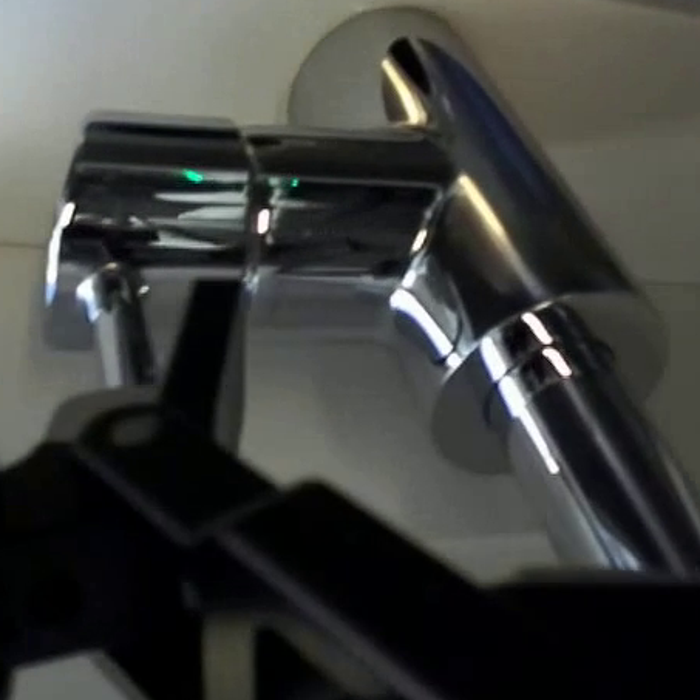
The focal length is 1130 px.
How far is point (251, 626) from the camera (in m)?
0.09
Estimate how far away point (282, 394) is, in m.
0.28
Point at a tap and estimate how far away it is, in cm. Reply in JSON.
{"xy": [390, 204], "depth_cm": 23.1}
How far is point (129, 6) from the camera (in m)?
0.26
